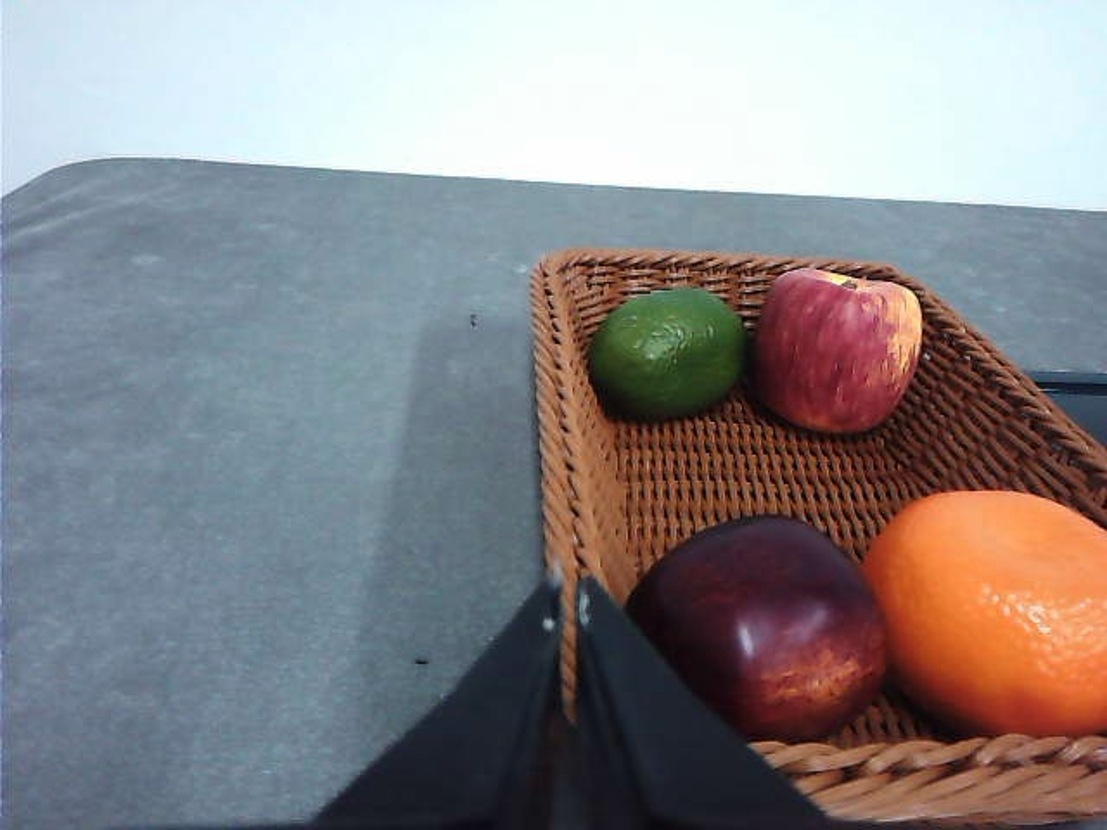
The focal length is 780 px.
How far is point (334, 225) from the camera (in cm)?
58.1
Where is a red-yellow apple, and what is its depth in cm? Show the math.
Location: (839, 338)
Opposite edges: (757, 339), (915, 366)
Span in pixels = √((915 − 757)² + (366 − 339)²) = 160 px
True span ≈ 6.7 cm
Depth = focal length × true span / span in pixels = 780 × 6.7 / 160 = 32.7 cm
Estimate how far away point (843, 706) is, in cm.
19.5
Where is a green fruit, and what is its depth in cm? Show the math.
Location: (666, 353)
Opposite edges: (591, 367), (744, 341)
Span in pixels = √((744 − 591)² + (367 − 341)²) = 155 px
True span ≈ 7.1 cm
Depth = focal length × true span / span in pixels = 780 × 7.1 / 155 = 35.7 cm
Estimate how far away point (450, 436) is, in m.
0.365
